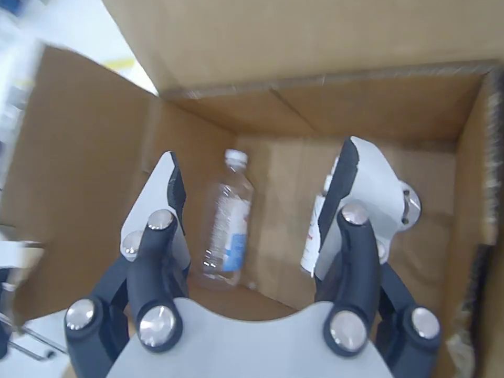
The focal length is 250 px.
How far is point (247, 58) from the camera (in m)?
0.197
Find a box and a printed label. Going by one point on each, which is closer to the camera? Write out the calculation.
Box: at (285, 23), depth: about 16.3 cm
Printed label: at (239, 208), depth: about 32.7 cm
Compare the depths: 16.3 < 32.7
Answer: box
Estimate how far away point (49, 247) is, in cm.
20.0
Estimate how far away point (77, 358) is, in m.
0.056
